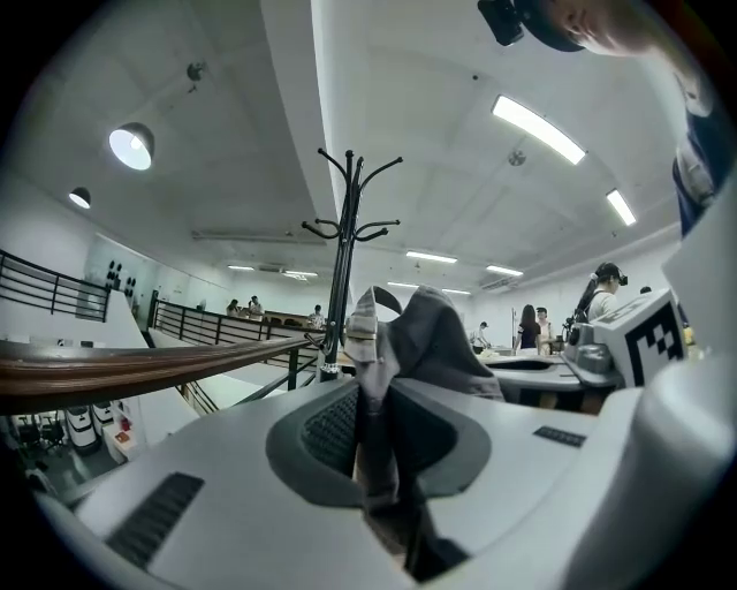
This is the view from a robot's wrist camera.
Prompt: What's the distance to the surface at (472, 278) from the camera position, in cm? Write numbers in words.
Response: five hundred thirty-nine centimetres

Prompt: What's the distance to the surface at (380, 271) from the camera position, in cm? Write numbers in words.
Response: five hundred forty-nine centimetres

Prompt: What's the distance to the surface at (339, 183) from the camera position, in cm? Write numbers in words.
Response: one hundred forty-two centimetres

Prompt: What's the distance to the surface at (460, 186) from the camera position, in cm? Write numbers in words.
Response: two hundred fifty-nine centimetres

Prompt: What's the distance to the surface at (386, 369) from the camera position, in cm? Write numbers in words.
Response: ten centimetres

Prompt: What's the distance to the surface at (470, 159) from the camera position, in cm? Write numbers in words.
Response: two hundred four centimetres

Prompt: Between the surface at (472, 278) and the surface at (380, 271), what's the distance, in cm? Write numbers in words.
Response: three hundred fourteen centimetres

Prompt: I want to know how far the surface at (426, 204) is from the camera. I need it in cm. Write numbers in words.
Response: three hundred seventeen centimetres

